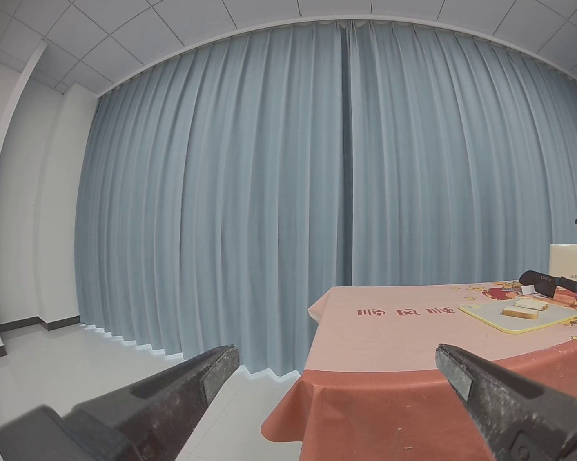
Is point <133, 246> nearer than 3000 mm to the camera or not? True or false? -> True.
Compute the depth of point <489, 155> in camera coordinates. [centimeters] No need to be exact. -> 102 cm.
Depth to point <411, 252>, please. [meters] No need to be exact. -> 1.14 m.
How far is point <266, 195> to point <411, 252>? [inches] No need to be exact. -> 39 in.
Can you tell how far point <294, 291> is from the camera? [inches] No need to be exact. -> 51 in.
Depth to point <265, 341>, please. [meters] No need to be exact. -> 1.36 m.
